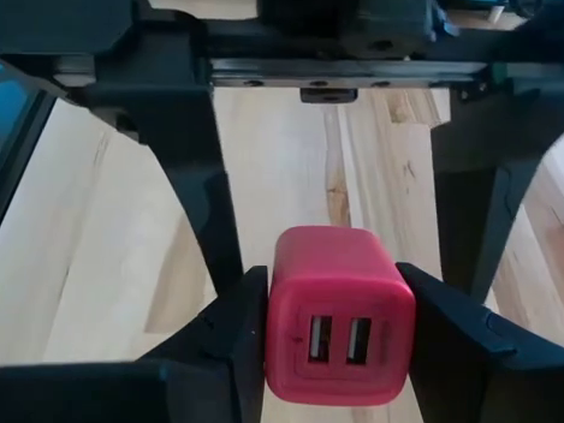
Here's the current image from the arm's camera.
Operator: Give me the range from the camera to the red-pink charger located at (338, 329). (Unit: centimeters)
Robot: 8.2 cm
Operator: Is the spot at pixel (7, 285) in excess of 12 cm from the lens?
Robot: yes
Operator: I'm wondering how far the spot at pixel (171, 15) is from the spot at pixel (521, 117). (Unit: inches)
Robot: 3.9 in
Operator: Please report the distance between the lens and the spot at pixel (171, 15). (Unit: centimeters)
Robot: 9.7 cm
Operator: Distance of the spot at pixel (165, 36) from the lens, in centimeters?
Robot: 9.6 cm
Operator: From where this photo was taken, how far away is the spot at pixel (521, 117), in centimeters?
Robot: 10.7 cm
